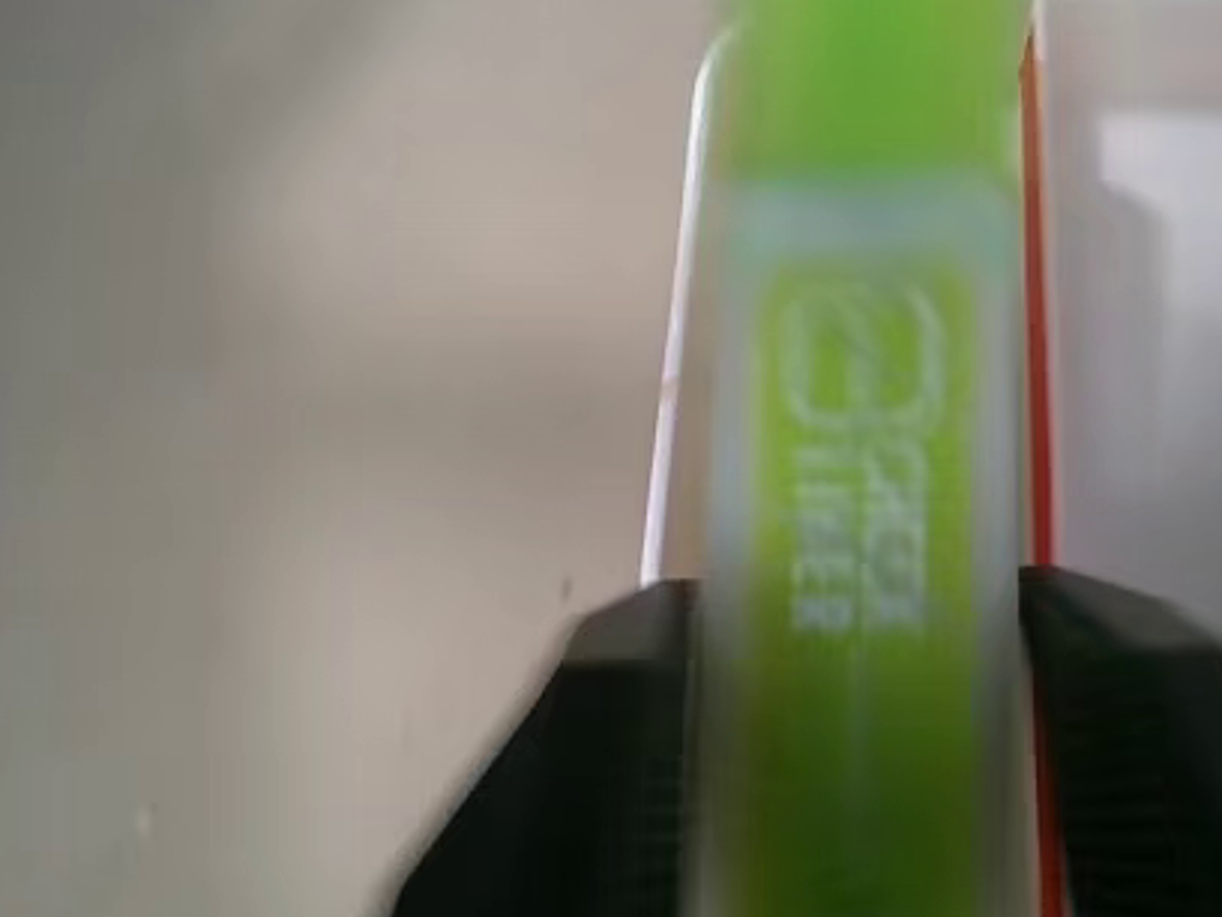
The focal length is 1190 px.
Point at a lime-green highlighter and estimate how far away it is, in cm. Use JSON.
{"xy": [861, 537], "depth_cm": 9.2}
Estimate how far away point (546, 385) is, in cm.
14.7
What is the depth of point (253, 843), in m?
0.130
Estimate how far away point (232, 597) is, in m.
0.141
